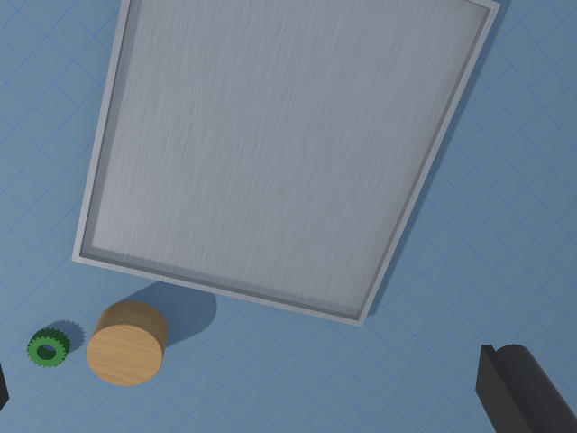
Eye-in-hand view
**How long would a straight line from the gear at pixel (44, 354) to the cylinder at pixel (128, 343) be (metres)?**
0.085 metres

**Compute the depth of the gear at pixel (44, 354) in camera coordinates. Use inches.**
17.0 inches

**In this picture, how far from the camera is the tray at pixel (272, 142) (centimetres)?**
38.5 centimetres

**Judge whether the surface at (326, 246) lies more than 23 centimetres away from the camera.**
yes

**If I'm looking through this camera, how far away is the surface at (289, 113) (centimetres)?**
37.7 centimetres

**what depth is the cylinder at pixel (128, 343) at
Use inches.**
15.8 inches

